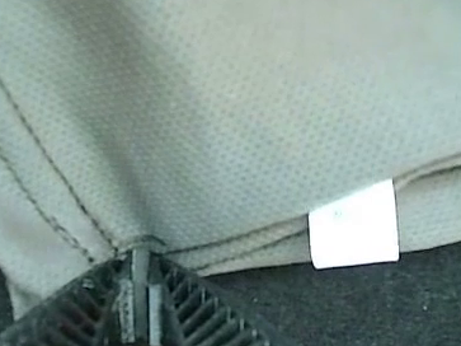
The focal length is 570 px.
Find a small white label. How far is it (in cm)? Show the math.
Location: (353, 224)
Edge pixels: (308, 229), (397, 220)
Size in pixels = √((397 - 308)² + (229 - 220)²) = 89 px
Actual size ≈ 2.5 cm
Depth = focal length · actual size / size in pixels = 570 · 2.5 / 89 = 16.0 cm
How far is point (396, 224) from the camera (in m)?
0.16
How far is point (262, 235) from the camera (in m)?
0.15
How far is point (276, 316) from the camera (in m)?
0.17
